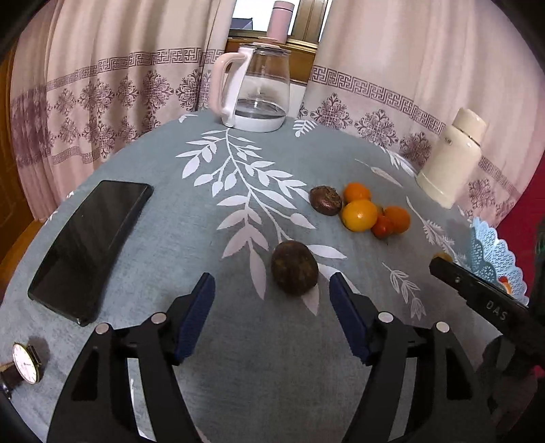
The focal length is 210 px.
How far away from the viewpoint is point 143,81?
468 millimetres

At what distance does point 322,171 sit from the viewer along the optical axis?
0.320 m

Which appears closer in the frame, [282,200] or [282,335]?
[282,335]

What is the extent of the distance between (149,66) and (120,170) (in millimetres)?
524

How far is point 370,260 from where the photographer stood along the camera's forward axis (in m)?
0.205

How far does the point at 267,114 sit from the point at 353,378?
448mm

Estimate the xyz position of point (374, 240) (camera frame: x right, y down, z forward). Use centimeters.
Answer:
(12.5, 2.0, 23.0)

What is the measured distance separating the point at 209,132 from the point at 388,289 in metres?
0.367

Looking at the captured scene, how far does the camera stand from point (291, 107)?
0.566 metres

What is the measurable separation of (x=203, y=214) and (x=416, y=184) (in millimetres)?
485

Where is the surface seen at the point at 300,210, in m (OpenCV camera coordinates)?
(0.034, -0.016, 0.240)

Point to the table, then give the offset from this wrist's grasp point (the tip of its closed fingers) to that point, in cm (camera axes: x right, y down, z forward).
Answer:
(191, 235), offset (-7.1, -2.4, 4.8)

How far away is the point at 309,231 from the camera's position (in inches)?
8.54

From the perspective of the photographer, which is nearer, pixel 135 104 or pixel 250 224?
pixel 250 224

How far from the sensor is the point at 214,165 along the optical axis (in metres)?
0.272

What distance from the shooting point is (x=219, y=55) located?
1.501 ft

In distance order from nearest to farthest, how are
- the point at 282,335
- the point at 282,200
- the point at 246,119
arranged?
the point at 282,335
the point at 282,200
the point at 246,119

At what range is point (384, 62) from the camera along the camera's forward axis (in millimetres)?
403

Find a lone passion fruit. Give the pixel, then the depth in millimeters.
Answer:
[295,272], 150 millimeters
